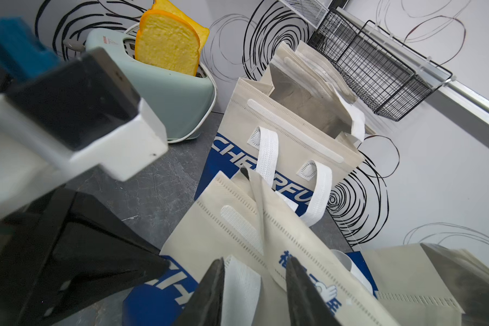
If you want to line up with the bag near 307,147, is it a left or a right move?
Right.

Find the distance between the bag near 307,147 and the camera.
~25.0 centimeters.

